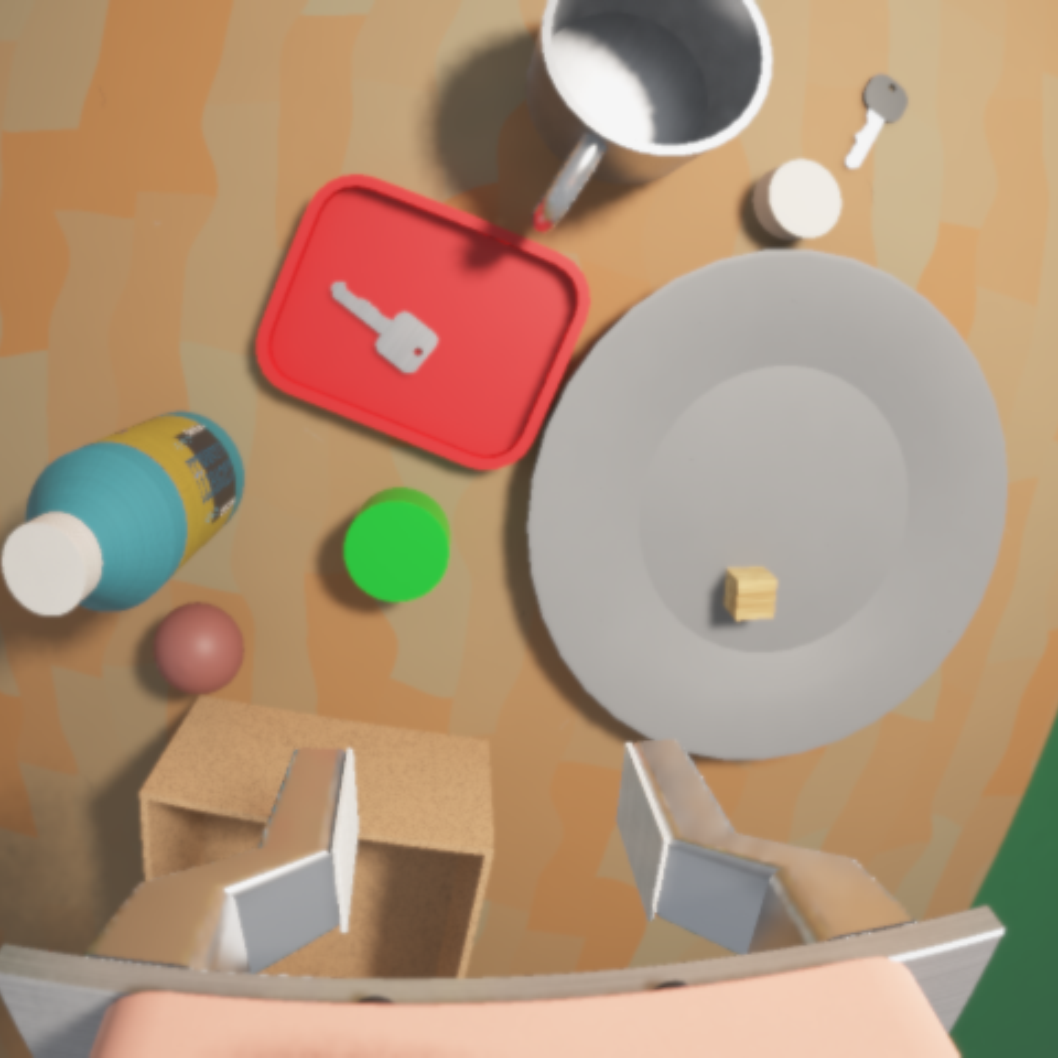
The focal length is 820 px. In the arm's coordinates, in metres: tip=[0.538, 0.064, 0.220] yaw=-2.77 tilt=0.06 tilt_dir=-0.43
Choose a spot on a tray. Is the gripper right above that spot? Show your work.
Tray: at (450, 285)
Where the gripper would land: (473, 495)
Offset right in the picture ≈ -0.010 m
Offset up in the picture ≈ 0.092 m
Picture right, in the arm's axes = (cos(yaw), sin(yaw)) = (cos(-2.77), sin(-2.77)) = (-0.932, -0.363)
Picture up, in the arm's axes = (-sin(yaw), cos(yaw)) = (0.363, -0.932)
Move = offset right × picture right + offset up × picture up = -0.010 × (-0.932, -0.363) + 0.092 × (0.363, -0.932) = (0.043, -0.082) m
Goal = tip + move = (0.538, 0.064) + (0.043, -0.082) = (0.581, -0.018) m
Distance to move = √(0.043² + (-0.082)²) = 0.093 m
Lined up (within 0.02 m)? 0.093 ≥ 0.02, so no
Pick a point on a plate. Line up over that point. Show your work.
Plate: at (776, 472)
Where the gripper would land: (473, 495)
Offset right in the picture ≈ 0.139 m
Offset up in the picture ≈ 0.012 m
Picture right, in the arm's axes = (cos(yaw), sin(yaw)) = (cos(-2.77), sin(-2.77)) = (-0.932, -0.363)
Picture up, in the arm's axes = (-sin(yaw), cos(yaw)) = (0.363, -0.932)
Move = offset right × picture right + offset up × picture up = 0.139 × (-0.932, -0.363) + 0.012 × (0.363, -0.932) = (-0.125, -0.062) m
Goal = tip + move = (0.538, 0.064) + (-0.125, -0.062) = (0.413, 0.002) m
Distance to move = √((-0.125)² + (-0.062)²) = 0.140 m
Lined up before moving (within 0.02 m)? 0.140 ≥ 0.02, so no
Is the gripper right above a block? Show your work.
Block: at (750, 594)
Where the gripper would land: (473, 495)
Offset right in the picture ≈ 0.124 m
Offset up in the picture ≈ -0.040 m
Picture right, in the arm's axes = (cos(yaw), sin(yaw)) = (cos(-2.77), sin(-2.77)) = (-0.932, -0.363)
Picture up, in the arm's axes = (-sin(yaw), cos(yaw)) = (0.363, -0.932)
Move = offset right × picture right + offset up × picture up = 0.124 × (-0.932, -0.363) + (-0.040) × (0.363, -0.932) = (-0.130, -0.008) m
Goal = tip + move = (0.538, 0.064) + (-0.130, -0.008) = (0.408, 0.056) m
Distance to move = √((-0.130)² + (-0.008)²) = 0.130 m
Lined up (within 0.02 m)? 0.130 ≥ 0.02, so no
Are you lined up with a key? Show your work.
Key: at (393, 331)
Where the gripper would land: (473, 495)
Offset right in the picture ≈ -0.034 m
Offset up in the picture ≈ 0.072 m
Picture right, in the arm's axes = (cos(yaw), sin(yaw)) = (cos(-2.77), sin(-2.77)) = (-0.932, -0.363)
Picture up, in the arm's axes = (-sin(yaw), cos(yaw)) = (0.363, -0.932)
Move = offset right × picture right + offset up × picture up = -0.034 × (-0.932, -0.363) + 0.072 × (0.363, -0.932) = (0.058, -0.055) m
Goal = tip + move = (0.538, 0.064) + (0.058, -0.055) = (0.596, 0.009) m
Distance to move = √(0.058² + (-0.055)²) = 0.080 m
Lined up (within 0.02 m)? 0.080 ≥ 0.02, so no
